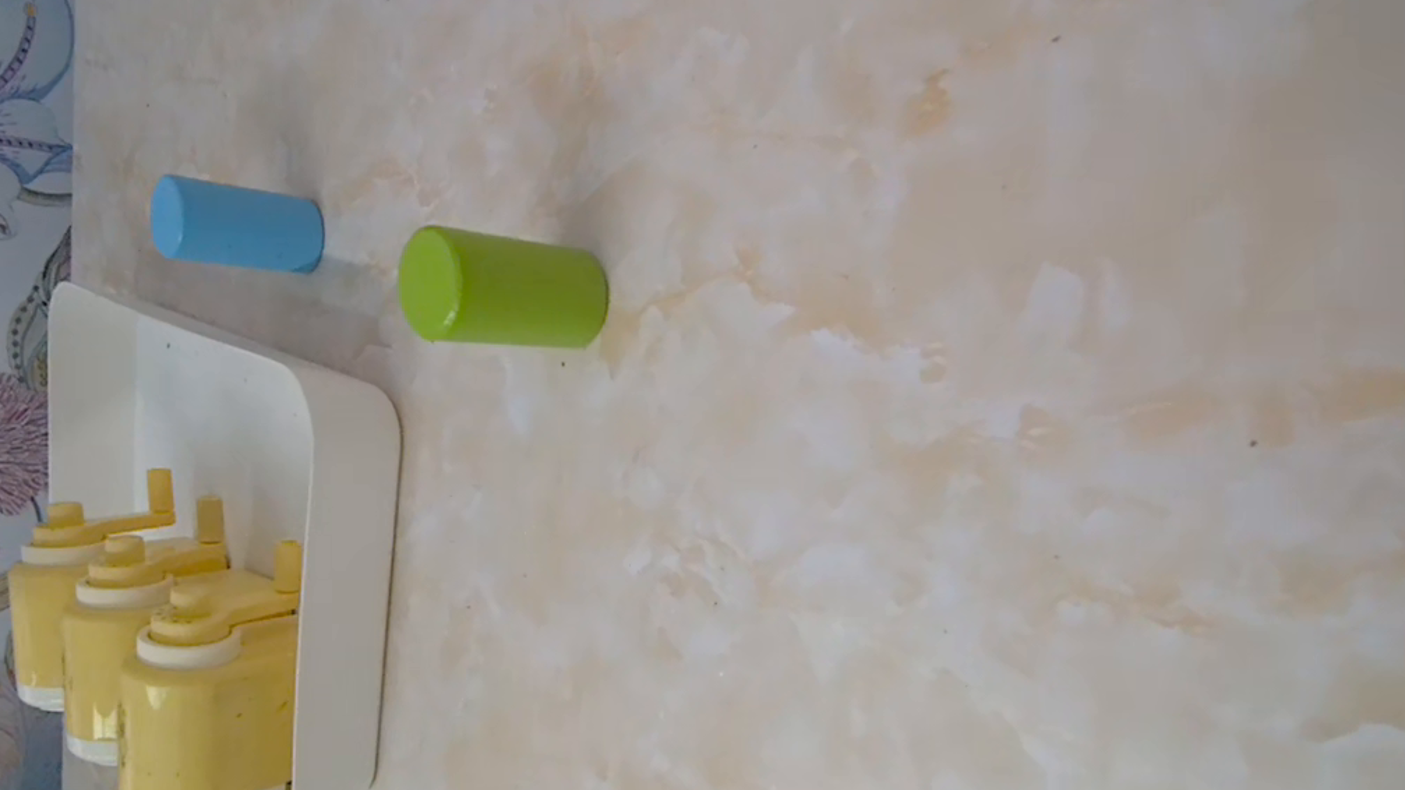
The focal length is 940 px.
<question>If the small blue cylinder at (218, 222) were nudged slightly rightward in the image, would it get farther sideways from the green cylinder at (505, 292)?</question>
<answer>no</answer>
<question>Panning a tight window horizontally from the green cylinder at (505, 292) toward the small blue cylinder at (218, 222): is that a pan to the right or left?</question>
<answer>left</answer>
